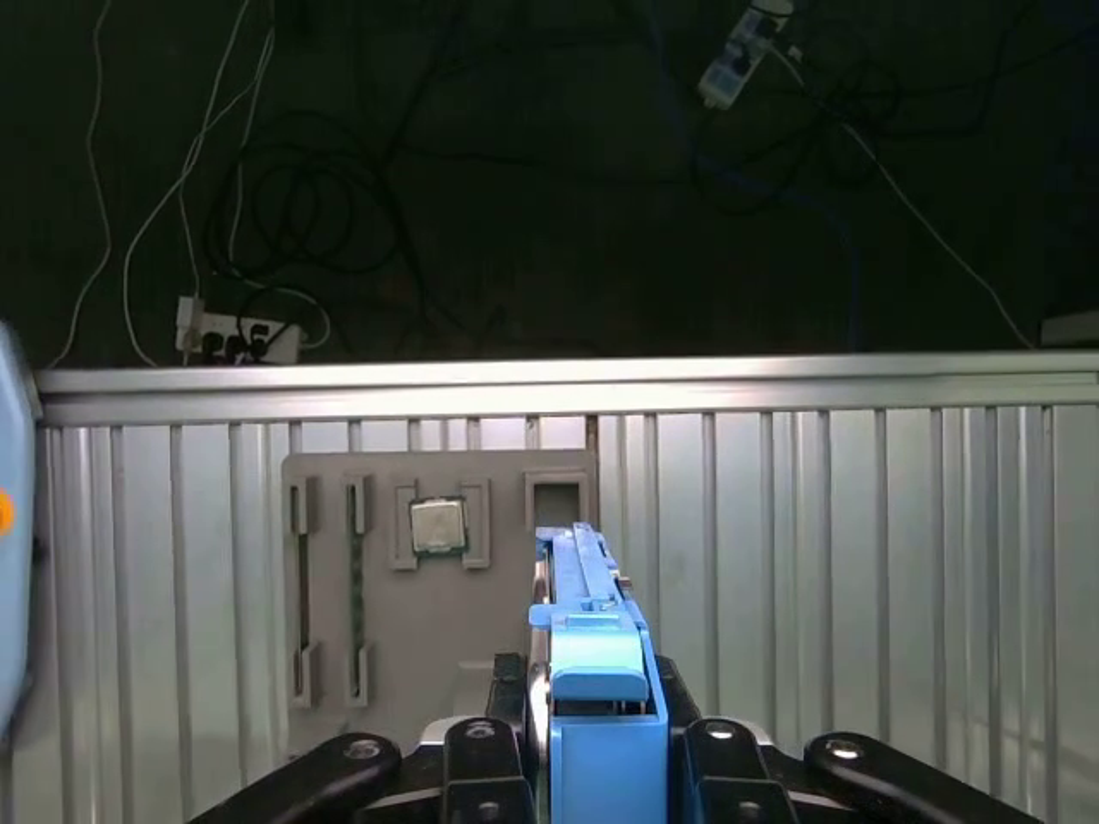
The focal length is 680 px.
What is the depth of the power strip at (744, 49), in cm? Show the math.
Physical span ≈ 7.9 cm
Edge pixels: (727, 38), (761, 61)
Span in the image = √((761 - 727)² + (61 - 38)²) = 41 px
Depth = focal length · physical span / span in the image = 680 · 7.9 / 41 = 131.0 cm
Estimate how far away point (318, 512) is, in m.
0.45
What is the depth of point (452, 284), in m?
1.28
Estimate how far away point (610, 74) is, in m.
1.28
